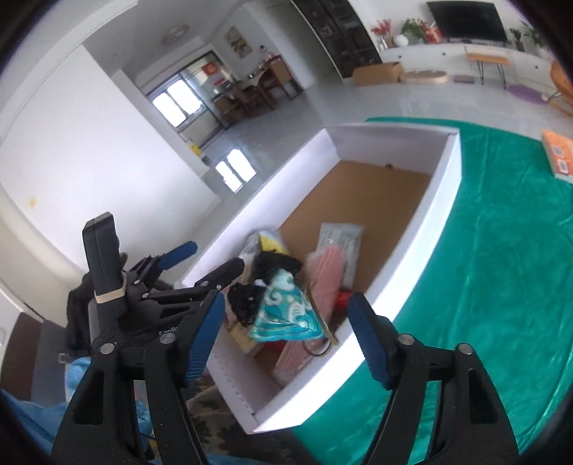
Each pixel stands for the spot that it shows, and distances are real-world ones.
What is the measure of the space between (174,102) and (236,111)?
1.479 meters

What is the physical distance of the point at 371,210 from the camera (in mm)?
369

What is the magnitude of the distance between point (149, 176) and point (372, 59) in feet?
9.810

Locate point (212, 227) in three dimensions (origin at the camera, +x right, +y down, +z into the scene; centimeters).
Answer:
(-61.3, -7.9, 182.7)

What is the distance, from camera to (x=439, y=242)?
264 millimetres

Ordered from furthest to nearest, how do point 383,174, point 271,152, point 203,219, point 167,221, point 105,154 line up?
1. point 271,152
2. point 203,219
3. point 167,221
4. point 105,154
5. point 383,174

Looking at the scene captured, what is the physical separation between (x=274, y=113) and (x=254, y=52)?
5.699 feet

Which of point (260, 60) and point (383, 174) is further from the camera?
point (260, 60)

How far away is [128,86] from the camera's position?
187.3 cm

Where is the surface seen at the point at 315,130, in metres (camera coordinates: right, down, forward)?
(0.322, -1.094, 2.073)

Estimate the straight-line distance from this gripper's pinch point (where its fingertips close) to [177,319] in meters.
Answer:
0.085

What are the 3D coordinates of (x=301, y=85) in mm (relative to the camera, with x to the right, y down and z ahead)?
(334, -2837, 3441)

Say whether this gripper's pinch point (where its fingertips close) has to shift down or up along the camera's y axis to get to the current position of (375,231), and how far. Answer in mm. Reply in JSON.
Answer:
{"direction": "up", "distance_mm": 44}

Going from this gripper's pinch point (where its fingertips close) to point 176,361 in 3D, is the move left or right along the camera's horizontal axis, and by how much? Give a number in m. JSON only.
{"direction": "left", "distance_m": 0.040}

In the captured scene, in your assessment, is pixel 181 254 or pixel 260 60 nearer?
pixel 181 254

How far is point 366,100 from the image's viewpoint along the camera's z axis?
1.945m

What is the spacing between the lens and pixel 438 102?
1308 mm

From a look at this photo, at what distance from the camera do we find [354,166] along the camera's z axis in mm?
465

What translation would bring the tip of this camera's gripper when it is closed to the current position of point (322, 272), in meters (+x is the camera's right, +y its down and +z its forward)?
(0.047, 0.009, 0.147)

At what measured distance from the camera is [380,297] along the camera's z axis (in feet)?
0.594

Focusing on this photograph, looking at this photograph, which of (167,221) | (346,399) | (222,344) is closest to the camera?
(346,399)

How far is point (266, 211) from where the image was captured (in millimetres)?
443

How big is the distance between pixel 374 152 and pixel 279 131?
8.092 ft

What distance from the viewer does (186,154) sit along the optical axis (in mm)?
2706

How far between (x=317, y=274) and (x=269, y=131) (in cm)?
292.2

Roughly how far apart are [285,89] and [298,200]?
12.987ft

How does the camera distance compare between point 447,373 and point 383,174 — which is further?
point 383,174
